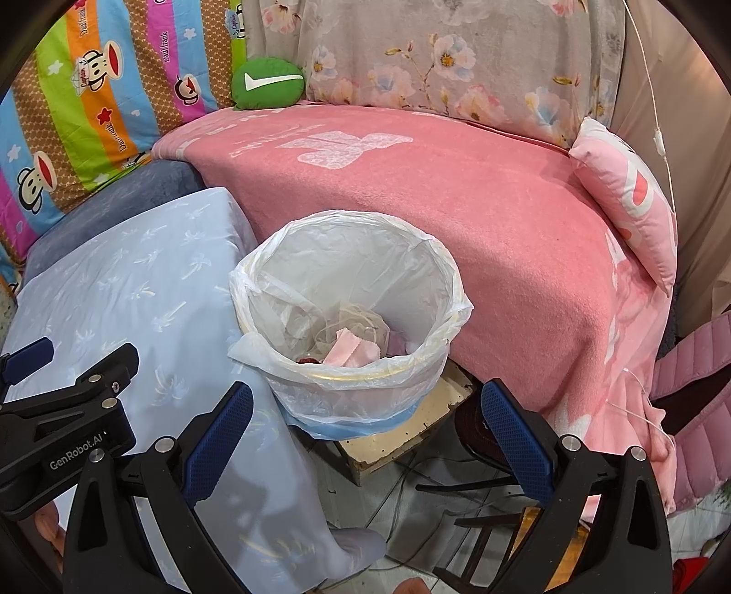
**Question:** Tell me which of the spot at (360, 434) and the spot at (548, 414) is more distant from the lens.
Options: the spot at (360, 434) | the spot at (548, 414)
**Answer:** the spot at (548, 414)

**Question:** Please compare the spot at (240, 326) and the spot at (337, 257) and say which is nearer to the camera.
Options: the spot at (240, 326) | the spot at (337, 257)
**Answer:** the spot at (240, 326)

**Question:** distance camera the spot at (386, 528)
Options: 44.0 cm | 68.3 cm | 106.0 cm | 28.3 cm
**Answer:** 68.3 cm

